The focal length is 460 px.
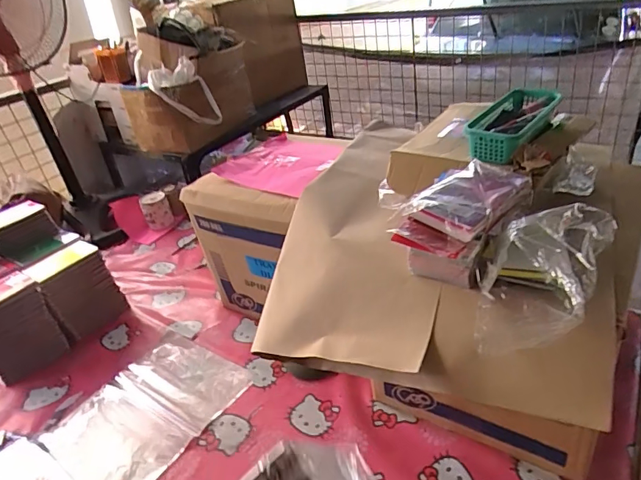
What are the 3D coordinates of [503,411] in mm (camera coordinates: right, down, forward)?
(262, 246, 646)

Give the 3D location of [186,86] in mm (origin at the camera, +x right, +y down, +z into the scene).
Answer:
(-405, -467, 1443)

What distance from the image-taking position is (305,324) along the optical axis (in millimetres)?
637

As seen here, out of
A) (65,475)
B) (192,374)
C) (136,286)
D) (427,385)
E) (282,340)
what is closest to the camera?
(427,385)

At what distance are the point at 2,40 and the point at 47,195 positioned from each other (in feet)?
1.457

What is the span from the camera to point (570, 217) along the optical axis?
21.47 inches

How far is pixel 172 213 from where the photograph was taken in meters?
1.498

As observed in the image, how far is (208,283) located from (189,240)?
0.231 m

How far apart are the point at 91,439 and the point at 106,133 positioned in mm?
1158

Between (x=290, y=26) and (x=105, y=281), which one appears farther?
(x=290, y=26)

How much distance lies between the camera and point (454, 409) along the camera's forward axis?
0.699m

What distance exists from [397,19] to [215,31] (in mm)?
742

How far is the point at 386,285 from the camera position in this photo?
2.028ft

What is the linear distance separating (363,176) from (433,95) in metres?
1.331

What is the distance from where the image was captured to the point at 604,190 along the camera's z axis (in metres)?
0.676

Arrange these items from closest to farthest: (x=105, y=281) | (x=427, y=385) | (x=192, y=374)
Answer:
1. (x=427, y=385)
2. (x=192, y=374)
3. (x=105, y=281)

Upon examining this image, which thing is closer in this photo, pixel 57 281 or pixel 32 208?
pixel 57 281

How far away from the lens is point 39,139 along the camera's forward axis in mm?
1623

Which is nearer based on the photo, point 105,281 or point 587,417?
point 587,417

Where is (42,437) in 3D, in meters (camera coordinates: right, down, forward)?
(-0.488, 0.348, 0.855)

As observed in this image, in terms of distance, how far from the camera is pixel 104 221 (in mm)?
1466

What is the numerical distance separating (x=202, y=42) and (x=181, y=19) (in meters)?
0.148

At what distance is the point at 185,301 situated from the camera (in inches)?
44.83
